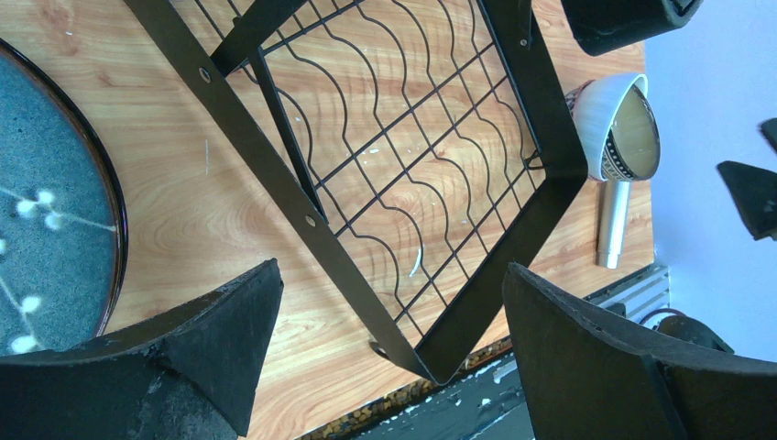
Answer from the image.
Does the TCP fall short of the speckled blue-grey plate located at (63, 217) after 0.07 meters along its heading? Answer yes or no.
No.
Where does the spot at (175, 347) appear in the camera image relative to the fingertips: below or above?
Below.
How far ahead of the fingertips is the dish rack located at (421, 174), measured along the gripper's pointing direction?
About 0.184 meters.
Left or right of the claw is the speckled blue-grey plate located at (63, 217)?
Left.
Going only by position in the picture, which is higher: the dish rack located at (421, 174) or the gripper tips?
The dish rack located at (421, 174).
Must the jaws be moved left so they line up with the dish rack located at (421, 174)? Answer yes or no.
No.
